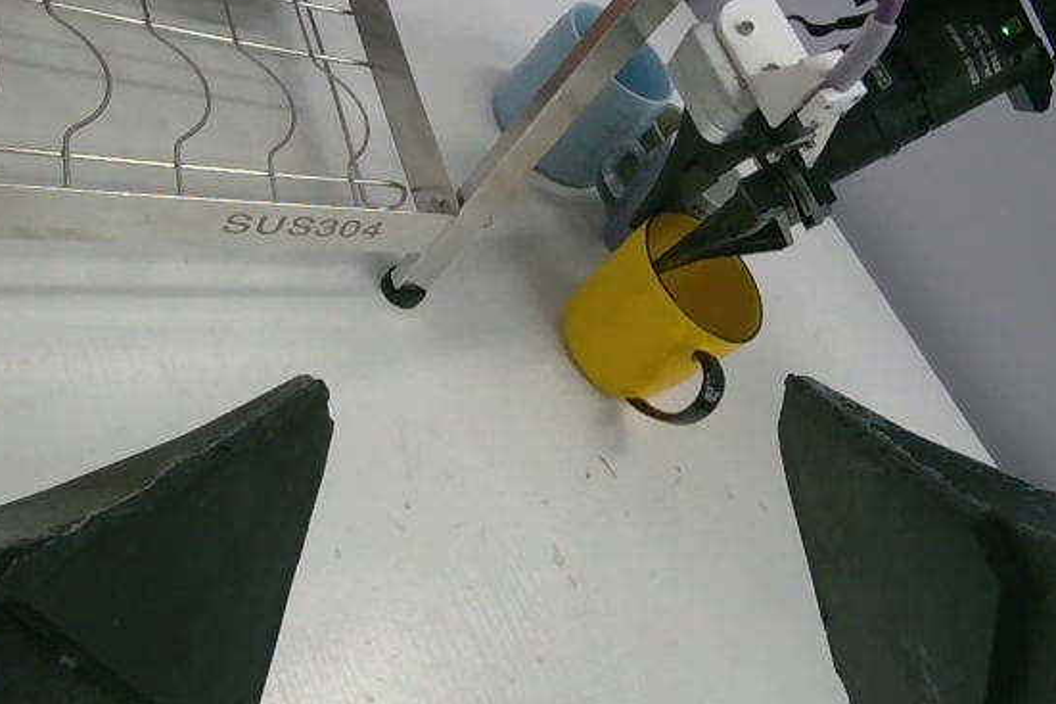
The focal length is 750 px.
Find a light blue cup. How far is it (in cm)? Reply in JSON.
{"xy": [635, 98], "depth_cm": 48.5}
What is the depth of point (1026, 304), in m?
0.73
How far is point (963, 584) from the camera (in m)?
0.08
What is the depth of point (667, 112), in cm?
57.9
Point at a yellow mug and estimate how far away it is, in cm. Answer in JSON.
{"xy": [642, 328], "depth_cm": 40.7}
